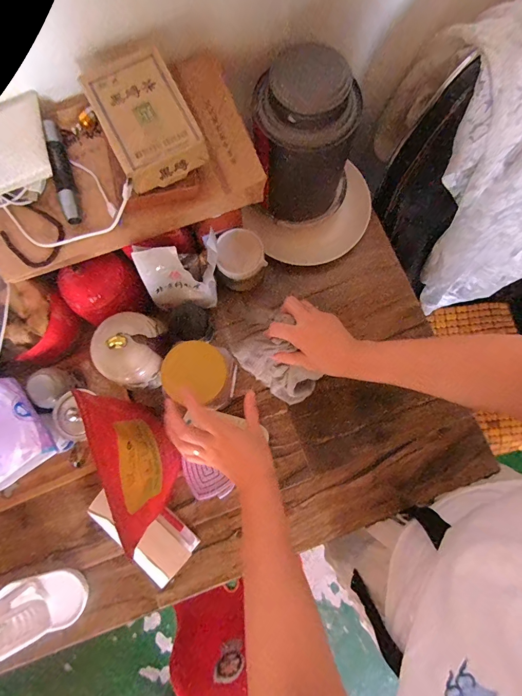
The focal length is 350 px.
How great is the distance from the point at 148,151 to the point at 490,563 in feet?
1.683

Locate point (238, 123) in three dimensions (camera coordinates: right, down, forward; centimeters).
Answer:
(-3.0, -29.6, 46.4)

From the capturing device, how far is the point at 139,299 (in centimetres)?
59.7

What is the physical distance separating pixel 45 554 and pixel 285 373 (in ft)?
1.649

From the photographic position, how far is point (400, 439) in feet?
1.997

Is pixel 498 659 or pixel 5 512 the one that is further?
pixel 5 512

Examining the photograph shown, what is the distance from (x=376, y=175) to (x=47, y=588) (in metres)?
0.956

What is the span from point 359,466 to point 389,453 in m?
0.056

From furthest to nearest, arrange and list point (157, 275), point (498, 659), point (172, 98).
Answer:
1. point (157, 275)
2. point (172, 98)
3. point (498, 659)

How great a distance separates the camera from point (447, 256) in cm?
70.8

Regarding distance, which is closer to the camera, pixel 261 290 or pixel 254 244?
pixel 254 244

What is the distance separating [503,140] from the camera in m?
0.483

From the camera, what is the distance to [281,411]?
61.7 cm

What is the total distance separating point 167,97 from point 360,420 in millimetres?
550

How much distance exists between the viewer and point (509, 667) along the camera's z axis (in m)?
0.202

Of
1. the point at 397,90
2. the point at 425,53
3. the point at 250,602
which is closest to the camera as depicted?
the point at 250,602

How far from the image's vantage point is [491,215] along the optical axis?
0.575 meters

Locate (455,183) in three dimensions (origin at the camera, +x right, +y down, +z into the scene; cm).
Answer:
(31.4, -26.4, 56.7)

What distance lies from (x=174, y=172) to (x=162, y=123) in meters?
0.054

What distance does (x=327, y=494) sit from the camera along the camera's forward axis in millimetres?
600

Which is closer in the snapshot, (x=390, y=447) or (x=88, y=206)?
(x=88, y=206)

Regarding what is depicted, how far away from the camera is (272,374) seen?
54.9 cm

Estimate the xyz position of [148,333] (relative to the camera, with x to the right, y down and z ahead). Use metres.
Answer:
(-0.164, -0.021, 0.513)
